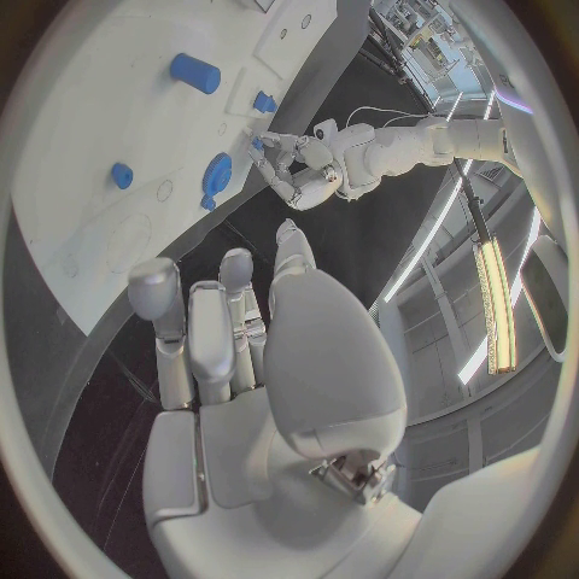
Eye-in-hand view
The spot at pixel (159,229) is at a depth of 177 mm.
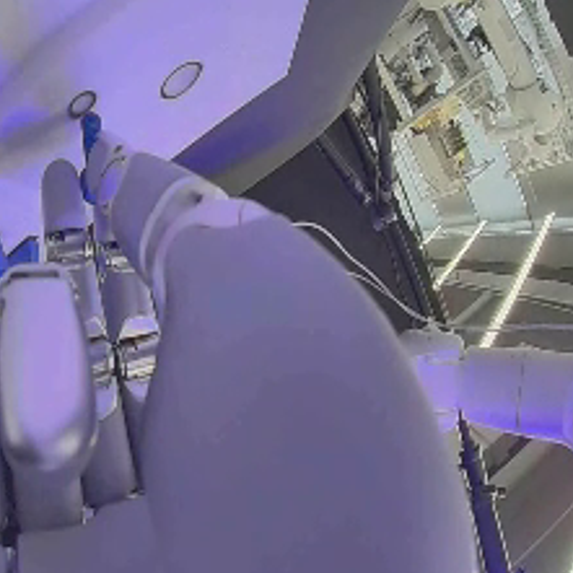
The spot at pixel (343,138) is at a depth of 745 mm.
